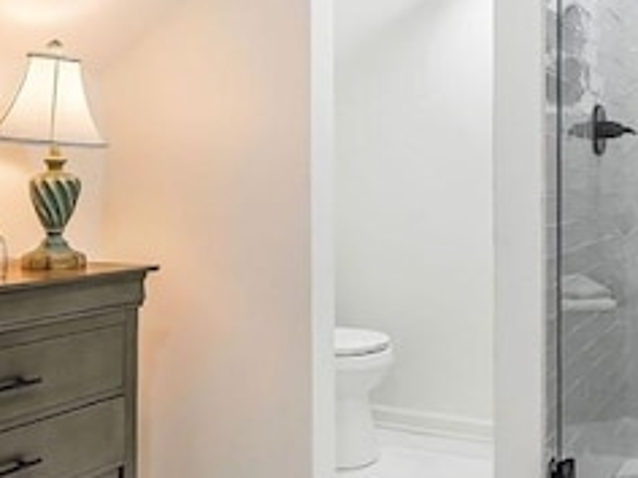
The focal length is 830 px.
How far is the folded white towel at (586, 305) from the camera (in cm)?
251.0
